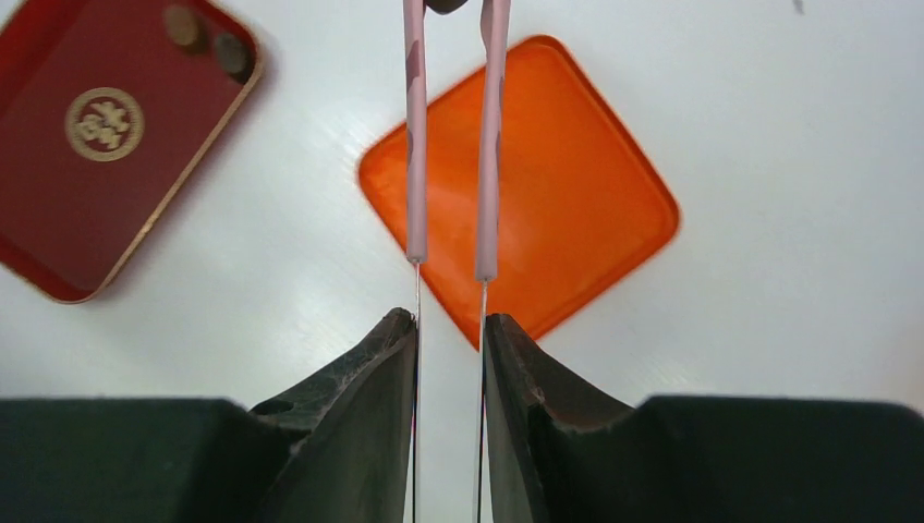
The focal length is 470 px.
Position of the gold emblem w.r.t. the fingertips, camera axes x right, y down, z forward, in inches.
(-10.3, -4.7, 7.8)

